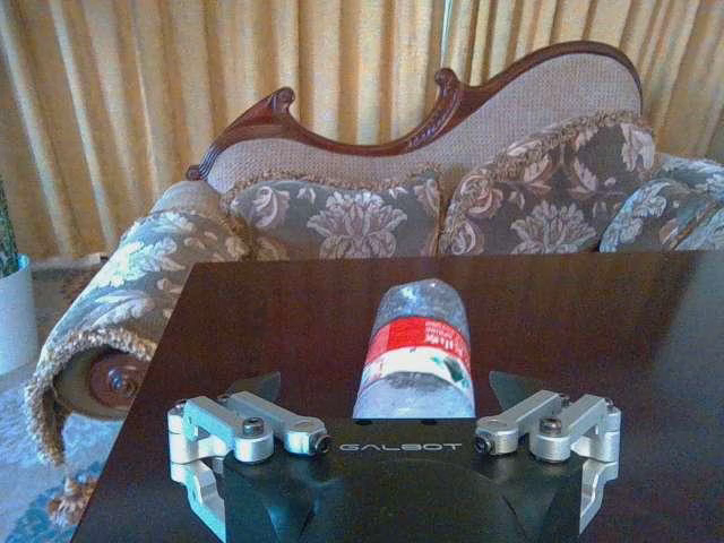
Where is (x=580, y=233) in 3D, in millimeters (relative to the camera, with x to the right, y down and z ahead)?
(725, -148, 1483)

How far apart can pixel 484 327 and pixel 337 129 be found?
6.055ft

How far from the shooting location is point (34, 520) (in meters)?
1.058

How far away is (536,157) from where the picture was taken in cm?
144.4

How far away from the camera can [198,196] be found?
4.544 ft

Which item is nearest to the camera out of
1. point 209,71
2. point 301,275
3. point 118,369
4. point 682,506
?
point 682,506

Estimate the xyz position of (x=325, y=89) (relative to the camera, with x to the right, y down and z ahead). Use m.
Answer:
(-0.172, -0.834, 1.970)

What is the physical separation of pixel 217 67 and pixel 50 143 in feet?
2.541

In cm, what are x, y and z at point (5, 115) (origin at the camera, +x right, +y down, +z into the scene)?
(-146.0, -65.9, 179.7)

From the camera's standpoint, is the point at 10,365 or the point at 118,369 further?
the point at 10,365

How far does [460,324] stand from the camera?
28.5cm

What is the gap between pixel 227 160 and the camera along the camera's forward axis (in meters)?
1.486

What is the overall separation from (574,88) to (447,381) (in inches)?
65.75

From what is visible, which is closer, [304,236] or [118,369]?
[118,369]

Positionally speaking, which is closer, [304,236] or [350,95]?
[304,236]

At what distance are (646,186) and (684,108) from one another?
1367 millimetres

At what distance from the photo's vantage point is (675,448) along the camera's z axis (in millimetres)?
268

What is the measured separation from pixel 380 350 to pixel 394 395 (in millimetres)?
35

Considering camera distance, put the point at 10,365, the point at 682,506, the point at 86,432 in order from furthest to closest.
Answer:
the point at 10,365
the point at 86,432
the point at 682,506

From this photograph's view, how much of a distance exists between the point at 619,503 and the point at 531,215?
4.326ft

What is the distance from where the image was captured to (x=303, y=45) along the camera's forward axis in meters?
1.885

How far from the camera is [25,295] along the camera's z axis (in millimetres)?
1504

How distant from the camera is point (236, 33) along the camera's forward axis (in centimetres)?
181.8
